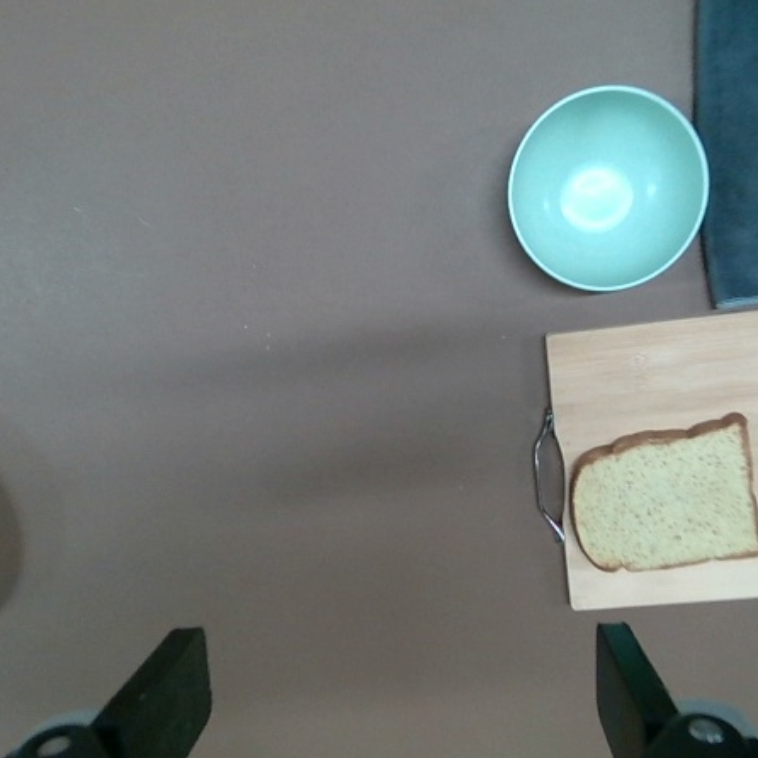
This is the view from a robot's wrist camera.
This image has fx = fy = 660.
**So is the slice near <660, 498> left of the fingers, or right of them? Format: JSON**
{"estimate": "right"}

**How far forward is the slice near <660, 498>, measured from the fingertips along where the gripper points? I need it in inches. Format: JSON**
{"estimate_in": 13.9}

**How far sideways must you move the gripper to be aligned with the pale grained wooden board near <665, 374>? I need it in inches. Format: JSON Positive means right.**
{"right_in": 7.2}

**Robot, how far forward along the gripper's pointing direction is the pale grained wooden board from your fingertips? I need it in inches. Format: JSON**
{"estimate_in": 13.7}

